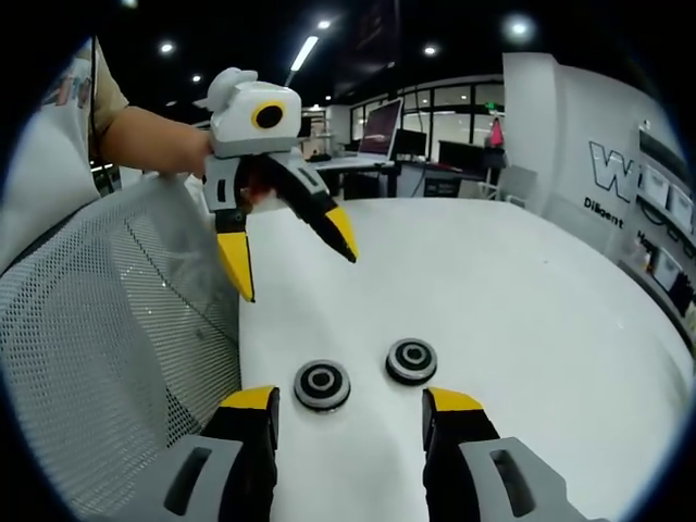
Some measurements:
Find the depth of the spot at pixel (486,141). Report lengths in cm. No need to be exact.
I'd say 161 cm.
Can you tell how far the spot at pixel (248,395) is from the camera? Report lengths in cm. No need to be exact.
9 cm or so.
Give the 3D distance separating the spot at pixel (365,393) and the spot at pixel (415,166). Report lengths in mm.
Around 1925 mm.
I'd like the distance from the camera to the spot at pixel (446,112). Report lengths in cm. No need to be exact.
Depth: 255 cm.
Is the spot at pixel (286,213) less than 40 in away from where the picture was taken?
yes
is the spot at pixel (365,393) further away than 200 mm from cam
no
